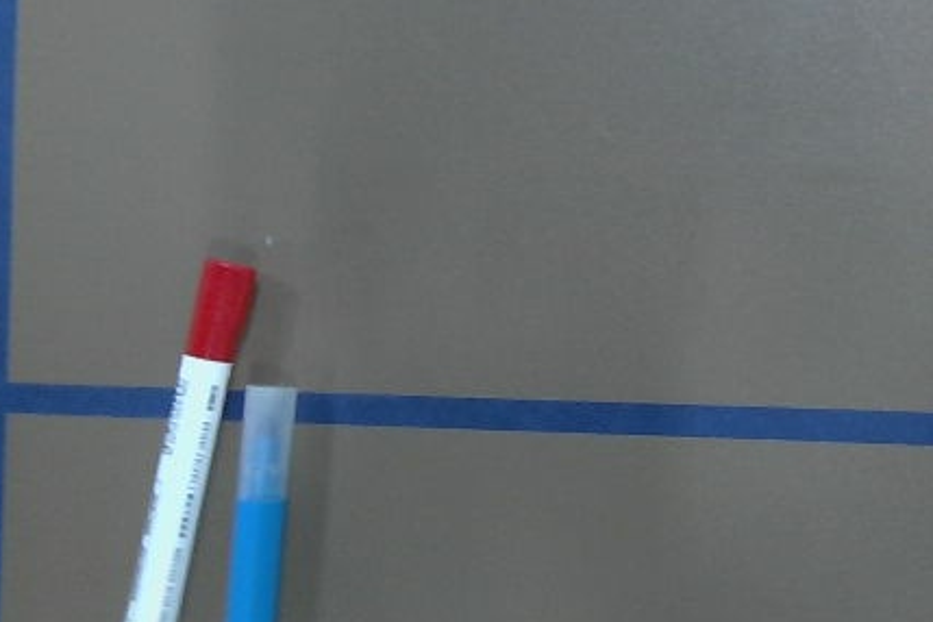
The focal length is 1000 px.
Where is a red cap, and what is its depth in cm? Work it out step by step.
Position in the image: (229, 283)
Endpoints: (211, 360), (231, 264)
Size in the image = √((231 - 211)² + (360 - 264)²) = 98 px
True size ≈ 3.0 cm
Distance from the camera = focal length · true size / size in the image = 1000 · 3.0 / 98 = 30.6 cm
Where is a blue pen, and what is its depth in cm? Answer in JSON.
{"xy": [262, 492], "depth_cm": 30.9}
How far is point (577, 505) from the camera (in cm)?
31.2
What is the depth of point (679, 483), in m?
0.309
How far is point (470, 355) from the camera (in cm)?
31.7
